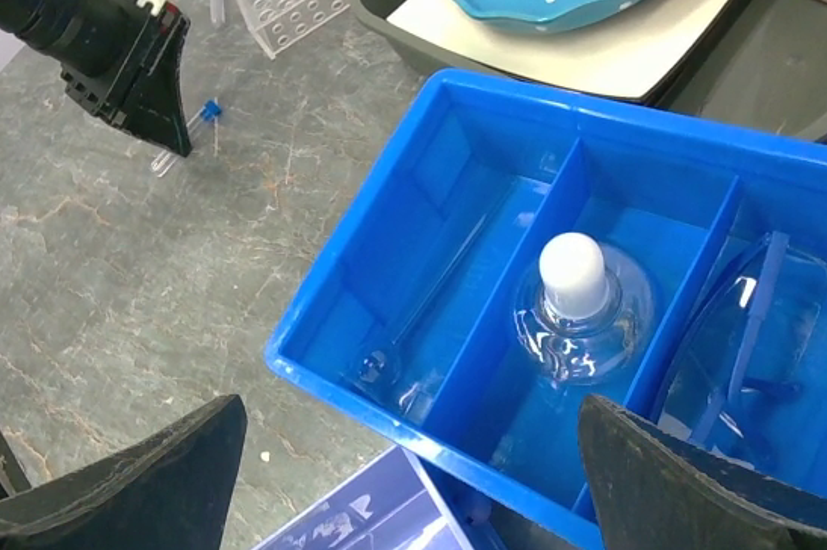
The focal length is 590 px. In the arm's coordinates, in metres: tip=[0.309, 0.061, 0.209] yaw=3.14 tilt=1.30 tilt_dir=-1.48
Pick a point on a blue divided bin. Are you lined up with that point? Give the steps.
Blue divided bin: pixel (496, 163)
Spot straight below the gripper: (497, 481)
Error right in the picture ≈ 0.001 m
Error up in the picture ≈ 0.214 m
Picture right, in the arm's axes = (cos(yaw), sin(yaw)) = (cos(3.14), sin(3.14)) = (-1.000, 0.002)
Picture up, in the arm's axes = (-sin(yaw), cos(yaw)) = (-0.002, -1.000)
Move = error right * picture right + error up * picture up = 0.001 * (-1.000, 0.002) + 0.214 * (-0.002, -1.000) = (-0.001, -0.214) m
Target = tip + move = (0.309, 0.061) + (-0.001, -0.214) = (0.308, -0.153) m
Length of the move = sqrt((-0.001)^2 + (-0.214)^2) = 0.214 m
Lined up (within 0.02 m)? 0.214 >= 0.02, so no
